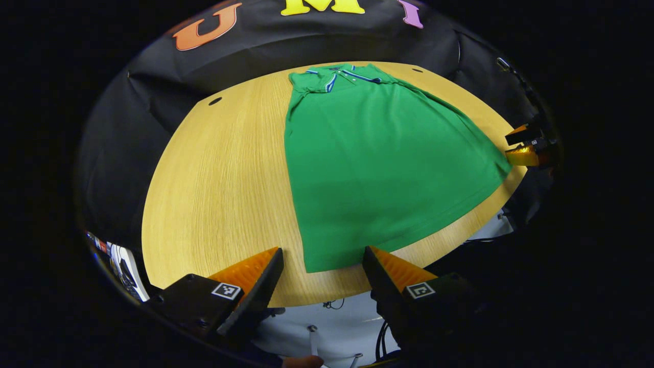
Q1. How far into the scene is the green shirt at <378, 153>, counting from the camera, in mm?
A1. 188

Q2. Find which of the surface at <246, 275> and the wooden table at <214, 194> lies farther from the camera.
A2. wooden table at <214, 194>

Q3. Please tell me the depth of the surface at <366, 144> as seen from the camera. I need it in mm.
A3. 198

